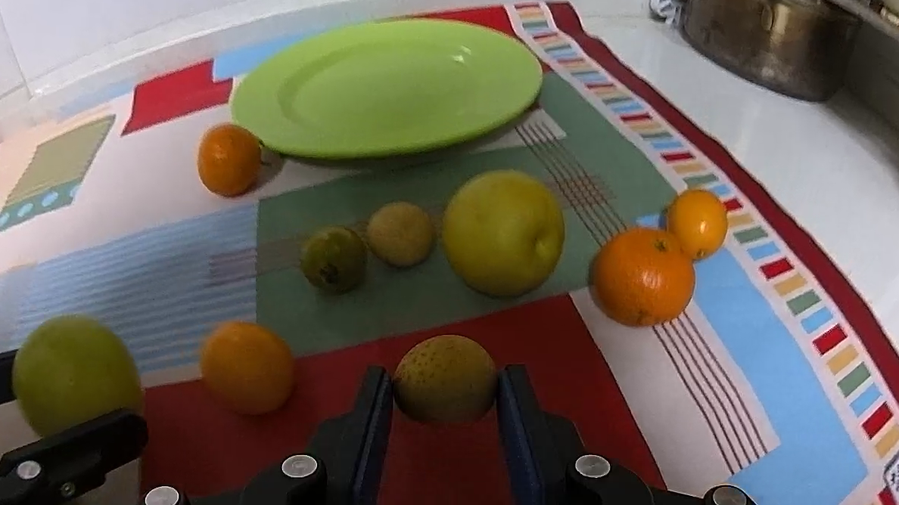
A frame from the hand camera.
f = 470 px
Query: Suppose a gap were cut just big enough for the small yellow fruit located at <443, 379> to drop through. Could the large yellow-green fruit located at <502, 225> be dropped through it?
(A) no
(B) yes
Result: A
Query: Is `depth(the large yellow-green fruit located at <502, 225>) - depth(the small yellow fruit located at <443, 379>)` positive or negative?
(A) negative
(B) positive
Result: B
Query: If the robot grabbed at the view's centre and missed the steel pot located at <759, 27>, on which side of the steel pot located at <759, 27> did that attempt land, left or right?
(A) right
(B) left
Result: B
